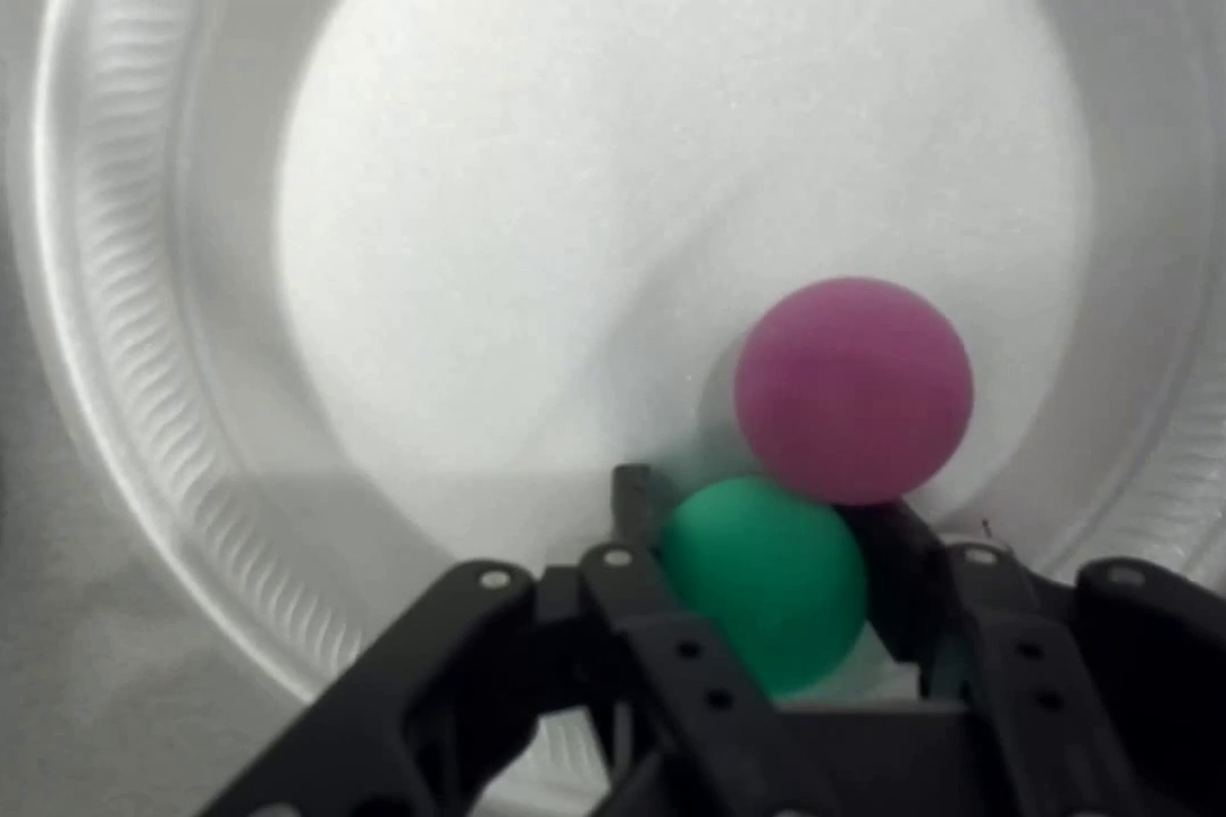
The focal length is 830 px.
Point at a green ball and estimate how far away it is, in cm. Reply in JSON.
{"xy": [763, 600], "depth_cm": 14.3}
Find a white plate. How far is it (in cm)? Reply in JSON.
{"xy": [538, 226], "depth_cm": 16.3}
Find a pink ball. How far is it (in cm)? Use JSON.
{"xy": [854, 390], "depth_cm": 13.4}
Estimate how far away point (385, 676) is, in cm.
9.9
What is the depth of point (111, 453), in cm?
16.0
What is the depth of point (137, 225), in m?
0.16
